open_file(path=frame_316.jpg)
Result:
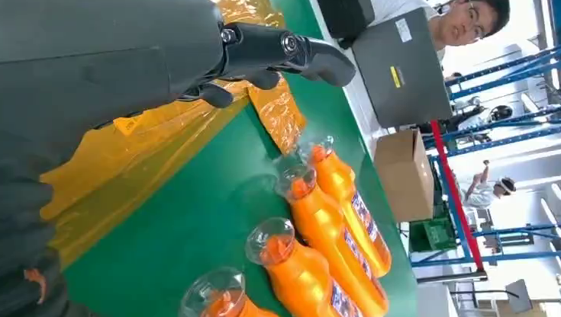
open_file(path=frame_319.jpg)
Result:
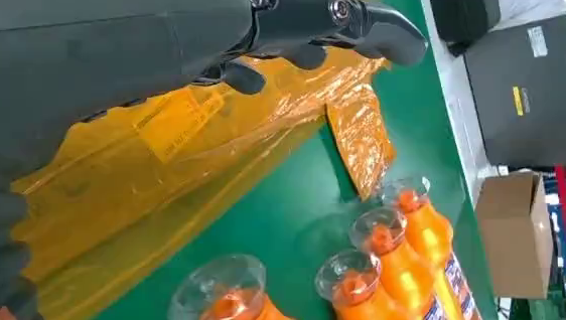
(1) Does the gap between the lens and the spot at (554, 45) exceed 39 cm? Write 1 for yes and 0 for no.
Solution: 1
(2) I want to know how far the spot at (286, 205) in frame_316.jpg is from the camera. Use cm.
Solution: Around 46.4 cm.
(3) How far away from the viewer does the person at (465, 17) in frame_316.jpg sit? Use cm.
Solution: Roughly 120.6 cm from the viewpoint.
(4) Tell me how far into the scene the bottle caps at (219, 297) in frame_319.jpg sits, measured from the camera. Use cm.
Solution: The depth is 24.8 cm.
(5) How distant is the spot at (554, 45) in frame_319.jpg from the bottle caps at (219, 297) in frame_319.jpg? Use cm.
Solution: Best guess: 88.6 cm.
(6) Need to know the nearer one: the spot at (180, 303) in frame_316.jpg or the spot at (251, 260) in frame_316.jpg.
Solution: The closer one is the spot at (180, 303) in frame_316.jpg.
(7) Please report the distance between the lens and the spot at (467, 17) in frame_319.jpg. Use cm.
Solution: 82.1 cm.
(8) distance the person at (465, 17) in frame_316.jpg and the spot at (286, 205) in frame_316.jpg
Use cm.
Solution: About 116.3 cm.
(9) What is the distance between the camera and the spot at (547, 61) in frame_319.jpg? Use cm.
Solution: Roughly 85.2 cm from the viewpoint.
